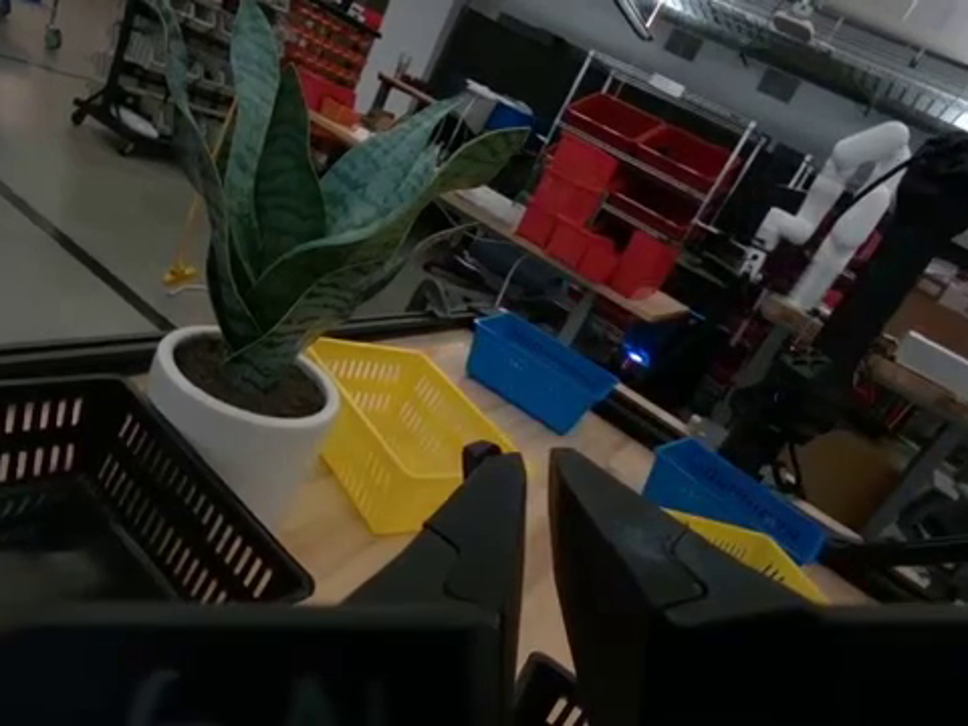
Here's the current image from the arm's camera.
(1) What sign is the white pot at (259,450)'s horizontal offset from centre if rightward counts as positive, negative or positive?
Solution: negative
(2) Which side should I shove the black basket at (39,501) from, left or right, so it slides out of the frame across the closer side edge?
Solution: right
